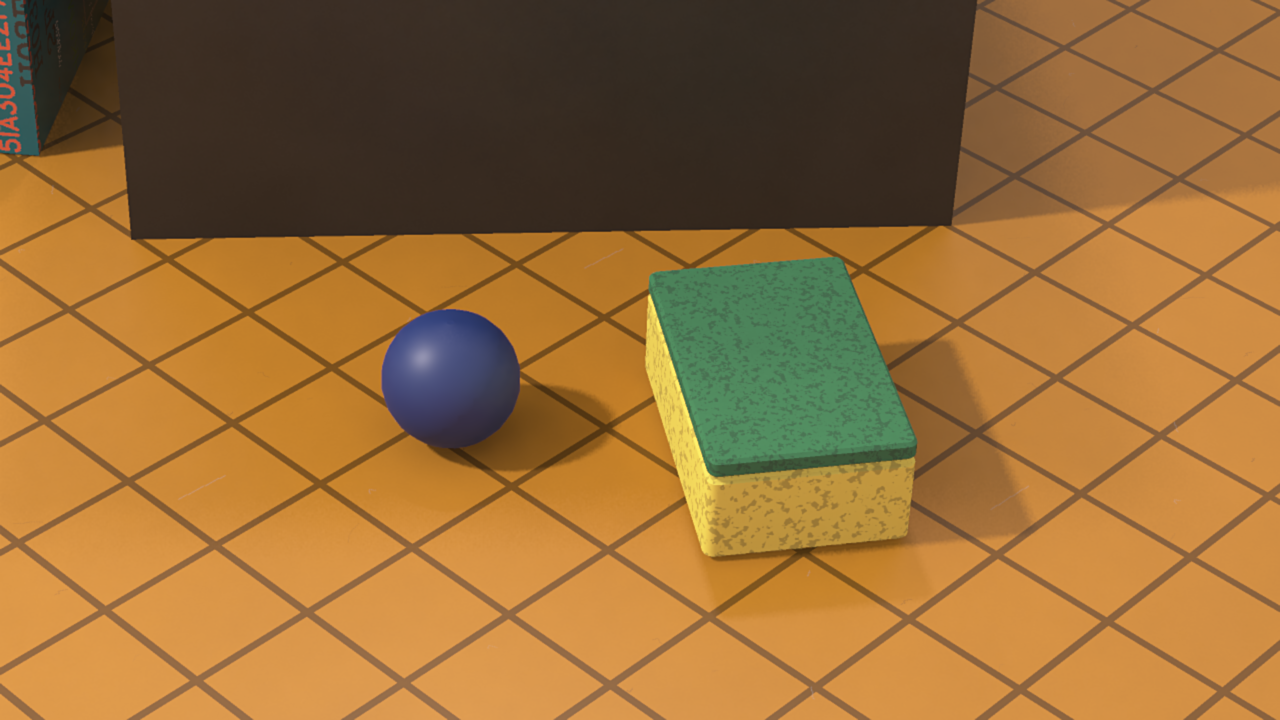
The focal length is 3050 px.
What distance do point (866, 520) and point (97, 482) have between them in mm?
217

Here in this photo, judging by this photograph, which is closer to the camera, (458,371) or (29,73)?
(458,371)

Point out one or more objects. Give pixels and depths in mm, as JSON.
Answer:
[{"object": "sponge", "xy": [778, 407], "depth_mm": 842}]

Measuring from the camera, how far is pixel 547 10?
918mm

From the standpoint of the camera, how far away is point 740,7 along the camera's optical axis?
0.92 metres

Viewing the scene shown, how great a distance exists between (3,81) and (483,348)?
0.21m

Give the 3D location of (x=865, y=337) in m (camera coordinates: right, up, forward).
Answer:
(0.064, 0.006, 0.869)

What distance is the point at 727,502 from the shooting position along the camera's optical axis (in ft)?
2.73

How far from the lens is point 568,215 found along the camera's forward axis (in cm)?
96.4

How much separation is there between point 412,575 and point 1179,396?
24.0cm

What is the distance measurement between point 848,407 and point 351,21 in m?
0.20

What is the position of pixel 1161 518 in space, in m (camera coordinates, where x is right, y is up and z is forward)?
(0.148, -0.045, 0.865)

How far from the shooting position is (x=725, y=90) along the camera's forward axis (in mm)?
940

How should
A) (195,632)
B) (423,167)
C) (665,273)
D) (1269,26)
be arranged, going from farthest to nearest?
(1269,26)
(423,167)
(665,273)
(195,632)

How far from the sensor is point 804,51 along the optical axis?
0.93m

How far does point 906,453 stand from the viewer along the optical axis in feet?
2.73

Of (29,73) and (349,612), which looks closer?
(349,612)

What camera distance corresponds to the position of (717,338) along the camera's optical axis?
2.843ft
